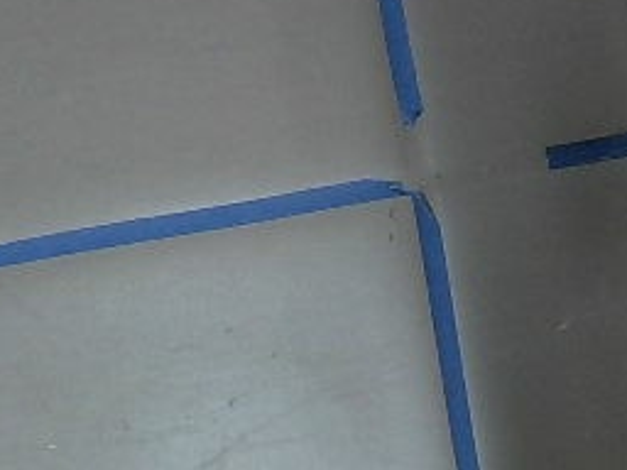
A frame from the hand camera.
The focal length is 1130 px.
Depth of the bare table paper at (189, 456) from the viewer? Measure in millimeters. 519mm
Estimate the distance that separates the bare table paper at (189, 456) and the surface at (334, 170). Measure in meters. 0.146m
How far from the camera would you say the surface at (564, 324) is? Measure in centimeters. 49.8cm
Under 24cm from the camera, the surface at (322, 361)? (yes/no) No
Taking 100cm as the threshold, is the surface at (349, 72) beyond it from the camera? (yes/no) No
